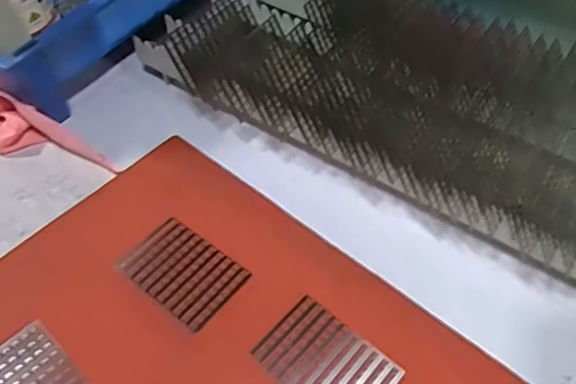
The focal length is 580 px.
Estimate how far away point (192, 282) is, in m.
0.411
